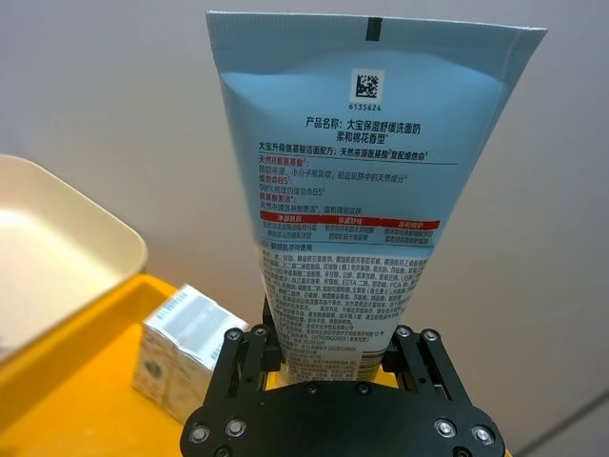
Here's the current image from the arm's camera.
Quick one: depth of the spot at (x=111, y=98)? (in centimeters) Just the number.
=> 36.3
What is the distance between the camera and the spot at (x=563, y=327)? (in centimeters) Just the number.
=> 27.5
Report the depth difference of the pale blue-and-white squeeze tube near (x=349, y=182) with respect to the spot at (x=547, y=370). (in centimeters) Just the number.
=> -19.3
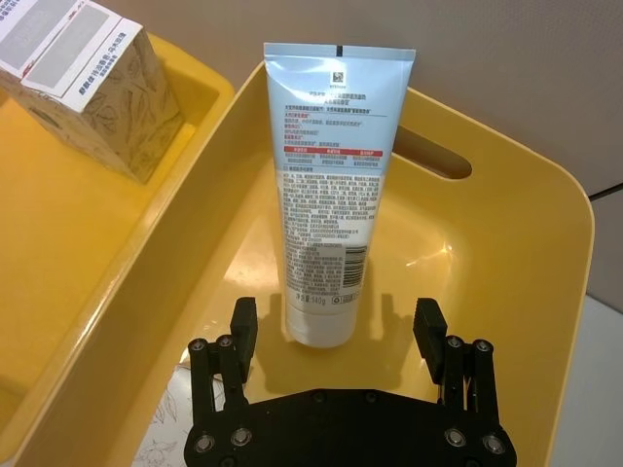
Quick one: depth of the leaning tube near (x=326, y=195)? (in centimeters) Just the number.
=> 17.9
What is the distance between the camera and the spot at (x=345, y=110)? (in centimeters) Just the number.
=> 15.2
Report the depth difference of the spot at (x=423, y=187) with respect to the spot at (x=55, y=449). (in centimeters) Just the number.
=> 11.6
